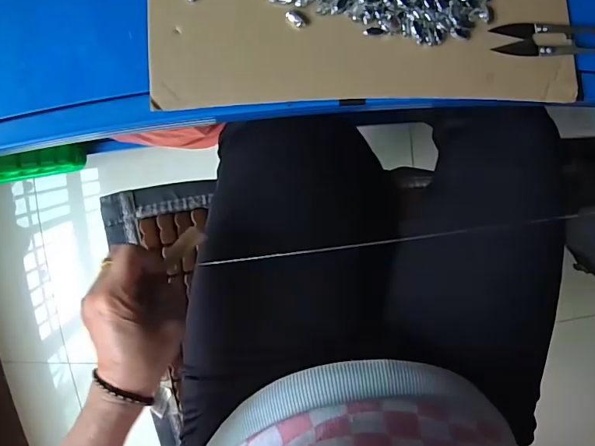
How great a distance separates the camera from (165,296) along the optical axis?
35.2 centimetres

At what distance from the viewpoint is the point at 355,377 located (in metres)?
0.349

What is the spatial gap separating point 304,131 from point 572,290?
2.574 feet

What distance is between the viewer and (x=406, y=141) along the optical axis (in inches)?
34.77

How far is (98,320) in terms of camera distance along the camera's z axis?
0.311 m

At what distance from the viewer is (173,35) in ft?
0.920

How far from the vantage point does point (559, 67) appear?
0.284 metres

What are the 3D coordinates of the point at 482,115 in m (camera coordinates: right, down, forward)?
(0.186, -0.108, 0.448)

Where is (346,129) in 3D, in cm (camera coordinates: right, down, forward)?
(4.9, -9.3, 46.7)

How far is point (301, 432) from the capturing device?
12.25 inches

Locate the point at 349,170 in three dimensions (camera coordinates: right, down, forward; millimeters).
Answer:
(51, -50, 459)

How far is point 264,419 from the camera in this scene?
0.353m

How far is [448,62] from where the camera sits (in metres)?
0.285
